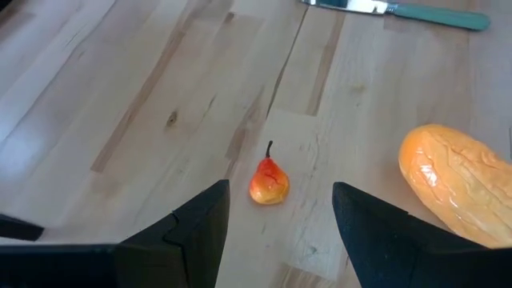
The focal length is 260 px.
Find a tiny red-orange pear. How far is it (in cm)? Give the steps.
Pixel: (269, 182)
Edges: (257, 168), (289, 184)
Apparent size = √((289 − 257)² + (184 − 168)²) = 36 px
Actual size ≈ 2.6 cm
Distance from the camera = focal length × actual size ÷ apparent size = 260 × 2.6 ÷ 36 = 18.8 cm
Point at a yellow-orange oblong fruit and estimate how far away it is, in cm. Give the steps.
Pixel: (456, 180)
Edges: (442, 221), (483, 143)
Apparent size = √((483 − 442)² + (221 − 143)²) = 88 px
Actual size ≈ 5.7 cm
Distance from the camera = focal length × actual size ÷ apparent size = 260 × 5.7 ÷ 88 = 16.8 cm
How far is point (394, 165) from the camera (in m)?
0.216
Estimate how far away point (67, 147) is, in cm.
23.2
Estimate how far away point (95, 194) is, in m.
0.213
